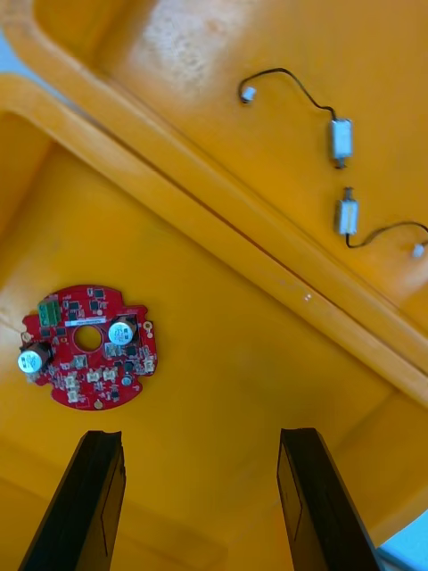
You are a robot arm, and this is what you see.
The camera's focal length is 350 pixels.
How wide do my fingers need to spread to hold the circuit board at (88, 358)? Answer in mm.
Probably around 93 millimetres.
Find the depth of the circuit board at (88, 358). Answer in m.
The circuit board at (88, 358) sits about 0.242 metres away.
